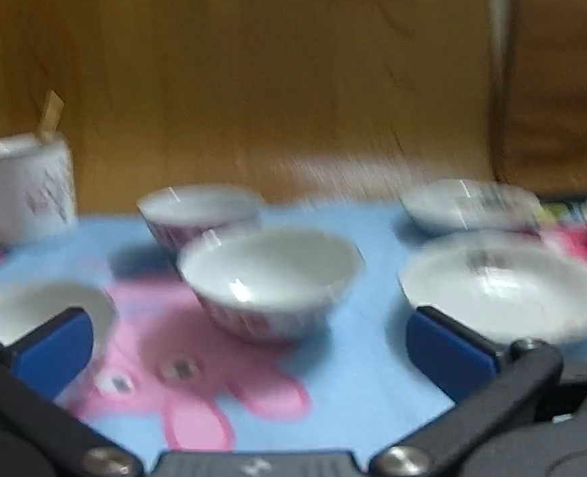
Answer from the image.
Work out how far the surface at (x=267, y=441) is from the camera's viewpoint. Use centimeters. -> About 18.7 centimeters.
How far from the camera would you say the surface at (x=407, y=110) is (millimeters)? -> Depth: 502 millimeters.
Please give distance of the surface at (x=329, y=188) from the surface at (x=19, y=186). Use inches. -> It comes to 11.6 inches.
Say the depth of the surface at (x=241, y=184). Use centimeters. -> Roughly 49.2 centimeters from the viewpoint.
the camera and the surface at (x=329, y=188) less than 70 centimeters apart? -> Yep.
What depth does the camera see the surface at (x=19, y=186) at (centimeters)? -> I'd estimate 36.5 centimeters.
